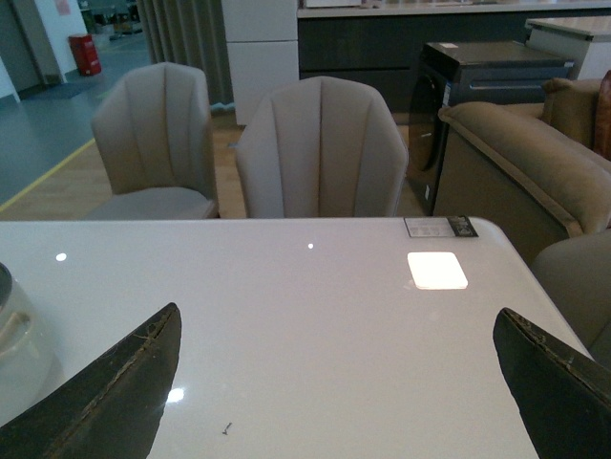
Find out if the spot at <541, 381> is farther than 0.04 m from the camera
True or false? true
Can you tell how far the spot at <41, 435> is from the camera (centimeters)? That's 5.9 cm.
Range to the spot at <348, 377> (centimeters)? Approximately 48.6 cm.
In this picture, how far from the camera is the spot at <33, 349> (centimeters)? About 42.9 cm.
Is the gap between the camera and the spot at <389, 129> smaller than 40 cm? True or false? false
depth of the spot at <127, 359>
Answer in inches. 3.0 in, roughly.
